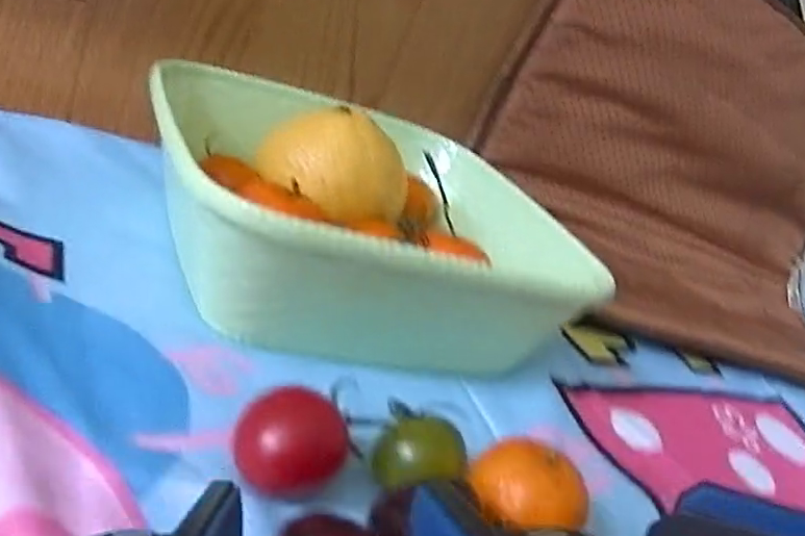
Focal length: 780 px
the red tomato at <288, 432> broader than 0.5 in
(yes/no)

Yes.

What's the distance between the red tomato at <288, 432> and the green tomato at <416, 447> in inches?

Approximately 1.5 in.

Between the green basket and the red tomato at <288, 432>, which is nearer the lens?

Pretty sure it's the red tomato.

i need the depth for the green tomato at <416, 447>
(in inches)

It's roughly 8.2 in from the lens.

